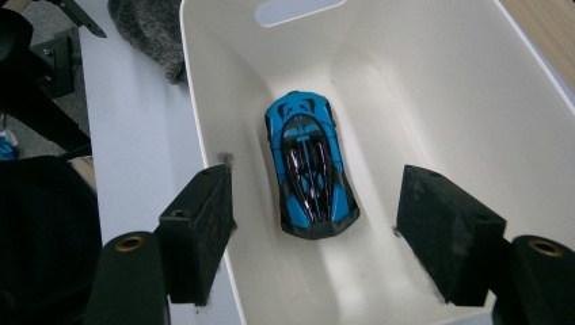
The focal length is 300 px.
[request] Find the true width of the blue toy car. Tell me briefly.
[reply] Around 63 mm, I'd say.
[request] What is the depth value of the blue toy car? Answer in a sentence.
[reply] That's 266 mm.
